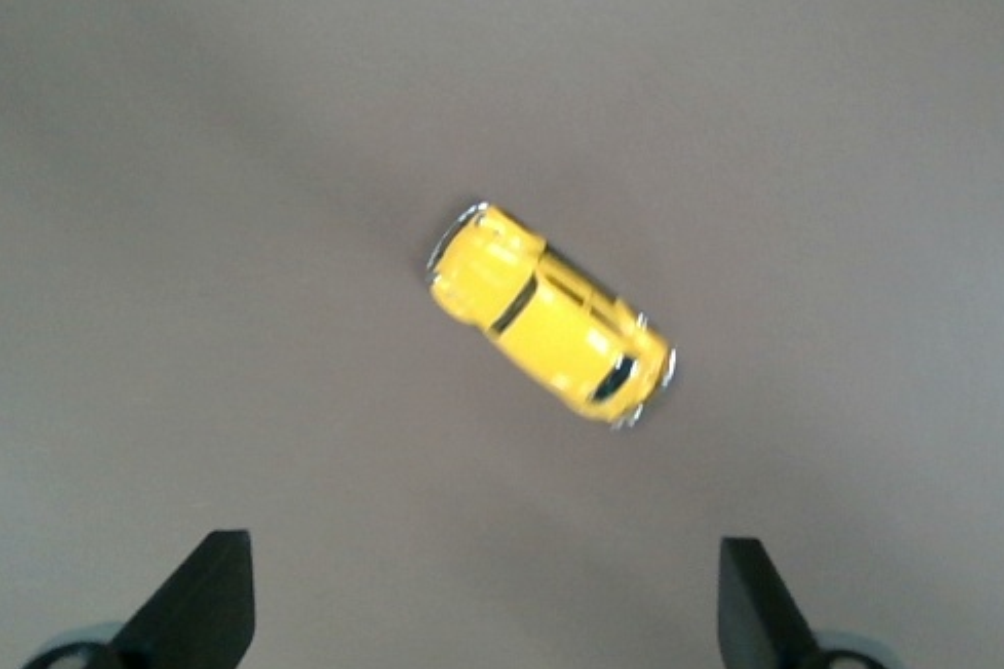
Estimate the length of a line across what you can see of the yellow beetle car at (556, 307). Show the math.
Real span ≈ 4.6 cm
Opposite edges: (514, 362), (583, 273)
Span in pixels = √((583 − 514)² + (362 − 273)²) = 113 px
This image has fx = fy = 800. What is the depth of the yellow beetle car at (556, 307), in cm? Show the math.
Distance = focal length × real span / span in pixels = 800 × 4.6 / 113 = 32.6 cm
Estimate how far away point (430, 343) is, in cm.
35.6
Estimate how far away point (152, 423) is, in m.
0.375
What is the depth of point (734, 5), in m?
0.319
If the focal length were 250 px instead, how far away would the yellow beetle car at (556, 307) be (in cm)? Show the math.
Distance = focal length × real span / span in pixels = 250 × 4.6 / 113 = 10.2 cm
